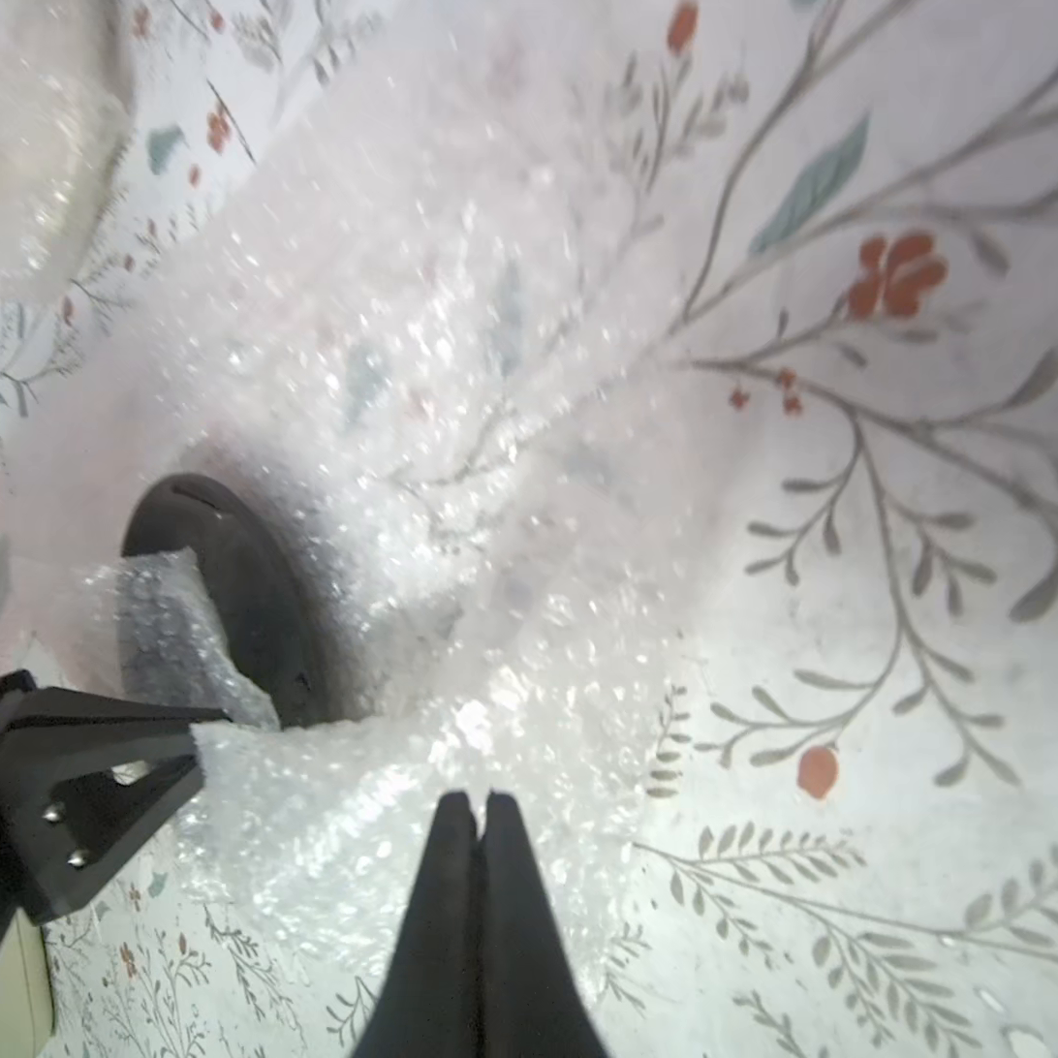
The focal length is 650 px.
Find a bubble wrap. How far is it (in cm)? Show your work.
Pixel: (385, 353)
Endpoints: (231, 204), (620, 891)
Size in pixels = sqrt((620 - 231)^2 + (891 - 204)^2) = 789 px
True size ≈ 25.6 cm
Depth = focal length * true size / size in pixels = 650 * 25.6 / 789 = 21.1 cm
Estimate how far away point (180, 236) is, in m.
0.285
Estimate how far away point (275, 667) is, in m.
0.246
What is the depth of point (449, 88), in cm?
18.6
